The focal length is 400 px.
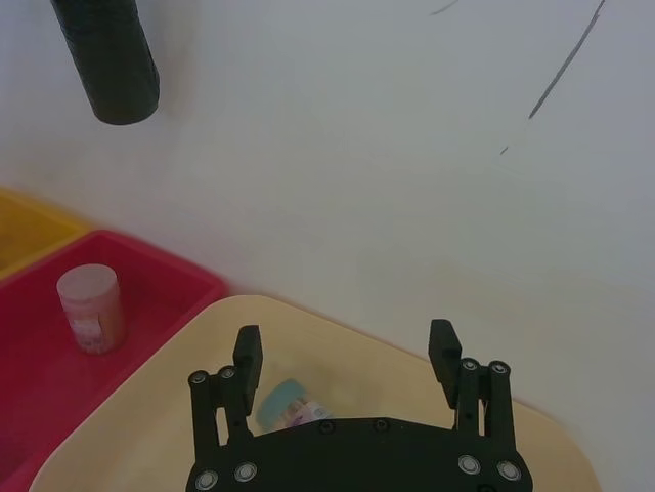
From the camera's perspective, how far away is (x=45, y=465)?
0.817 feet

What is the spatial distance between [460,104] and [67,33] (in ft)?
0.84

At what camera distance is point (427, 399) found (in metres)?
0.37

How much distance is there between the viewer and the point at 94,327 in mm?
383

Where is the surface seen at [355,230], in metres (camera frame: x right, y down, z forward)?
(0.022, -0.013, 0.332)

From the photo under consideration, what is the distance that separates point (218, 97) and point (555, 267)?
0.935 feet

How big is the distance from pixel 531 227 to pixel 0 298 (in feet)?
1.51

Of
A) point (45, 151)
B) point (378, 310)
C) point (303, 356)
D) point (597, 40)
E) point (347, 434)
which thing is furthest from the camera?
point (45, 151)

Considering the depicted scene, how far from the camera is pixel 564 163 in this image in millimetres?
242

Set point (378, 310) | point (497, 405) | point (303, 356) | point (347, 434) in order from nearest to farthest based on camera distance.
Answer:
point (347, 434) → point (497, 405) → point (378, 310) → point (303, 356)

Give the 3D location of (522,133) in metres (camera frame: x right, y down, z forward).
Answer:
(0.118, -0.069, 0.244)

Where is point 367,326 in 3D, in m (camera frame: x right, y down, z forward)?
(0.036, 0.075, 0.375)

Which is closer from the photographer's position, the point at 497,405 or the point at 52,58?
the point at 497,405

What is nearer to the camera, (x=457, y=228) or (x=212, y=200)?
(x=457, y=228)

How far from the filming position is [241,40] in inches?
11.57

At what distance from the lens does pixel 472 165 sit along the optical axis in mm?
267

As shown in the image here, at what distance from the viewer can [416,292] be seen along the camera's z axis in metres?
0.34

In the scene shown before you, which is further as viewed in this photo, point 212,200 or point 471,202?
point 212,200

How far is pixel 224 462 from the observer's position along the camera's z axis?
100 millimetres

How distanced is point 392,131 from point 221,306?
0.23m

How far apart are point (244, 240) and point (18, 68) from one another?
29.8 cm

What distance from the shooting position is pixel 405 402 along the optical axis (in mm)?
377

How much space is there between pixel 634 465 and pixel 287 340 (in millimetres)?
312
